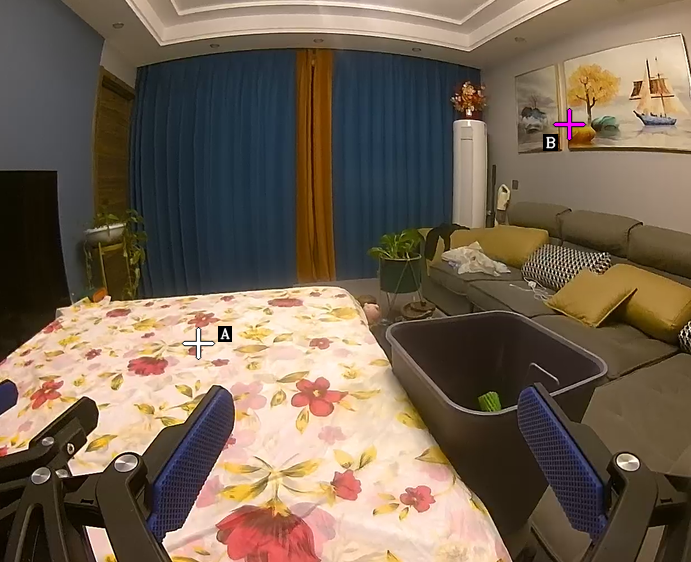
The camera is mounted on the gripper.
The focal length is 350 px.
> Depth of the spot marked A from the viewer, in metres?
~0.56 metres
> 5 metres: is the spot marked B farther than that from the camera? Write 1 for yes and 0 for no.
0
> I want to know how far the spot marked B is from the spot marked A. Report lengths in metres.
~2.90 metres
